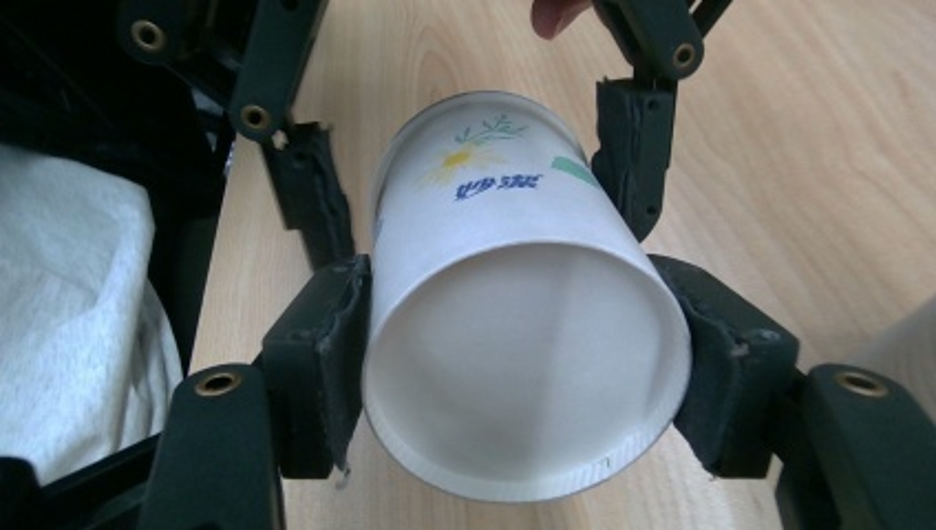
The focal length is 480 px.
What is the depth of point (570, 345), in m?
0.07
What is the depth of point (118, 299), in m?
0.23
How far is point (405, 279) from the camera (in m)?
0.07
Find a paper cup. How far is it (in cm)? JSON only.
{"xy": [528, 361], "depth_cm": 7.4}
